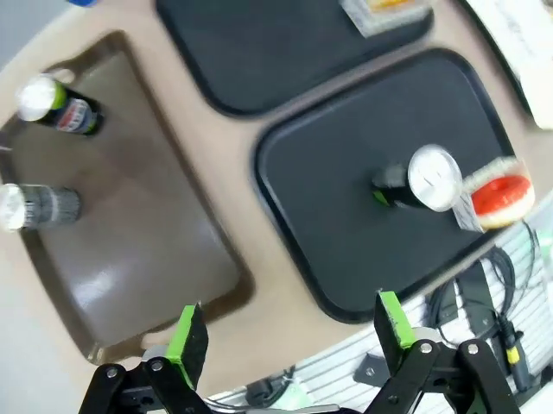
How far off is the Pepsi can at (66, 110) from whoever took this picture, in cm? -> 26.7 centimetres
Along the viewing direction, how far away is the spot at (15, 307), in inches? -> 14.9 inches
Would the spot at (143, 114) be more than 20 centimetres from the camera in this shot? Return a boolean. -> true
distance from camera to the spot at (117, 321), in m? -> 0.373 metres
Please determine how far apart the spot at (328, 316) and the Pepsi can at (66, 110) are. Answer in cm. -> 38.7 centimetres
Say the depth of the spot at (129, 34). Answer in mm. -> 347 millimetres
